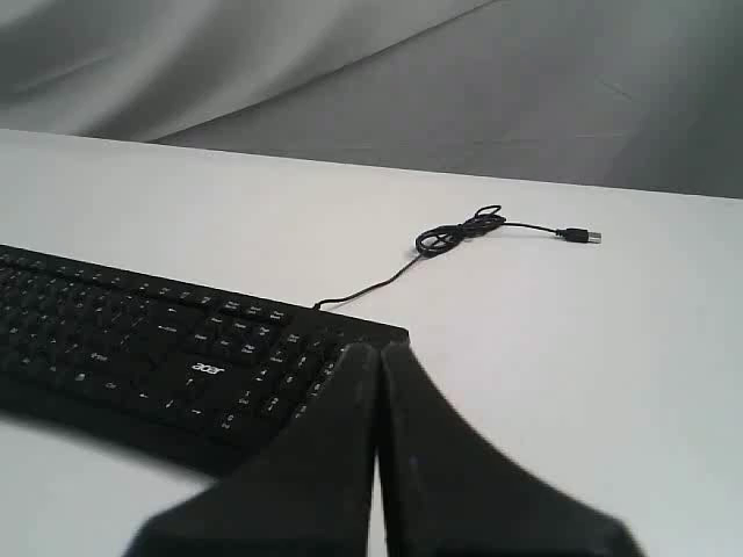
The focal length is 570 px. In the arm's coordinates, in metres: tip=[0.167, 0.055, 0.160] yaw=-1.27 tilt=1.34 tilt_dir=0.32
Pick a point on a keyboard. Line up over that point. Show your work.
Keyboard: at (174, 348)
Where the gripper would land: below the picture
Offset right in the picture ≈ -0.139 m
Offset up in the picture ≈ 0.209 m
Picture right, in the arm's axes = (cos(yaw), sin(yaw)) = (cos(-1.27), sin(-1.27)) = (0.296, -0.955)
Picture up, in the arm's axes = (-sin(yaw), cos(yaw)) = (0.955, 0.296)
Move = offset right * picture right + offset up * picture up = -0.139 * (0.296, -0.955) + 0.209 * (0.955, 0.296) = (0.158, 0.195) m
Goal = tip + move = (0.167, 0.055) + (0.158, 0.195) = (0.325, 0.250) m
Distance to move = sqrt(0.158^2 + 0.195^2) = 0.251 m
Lined up already (within 0.02 m)? 0.251 >= 0.02, so no
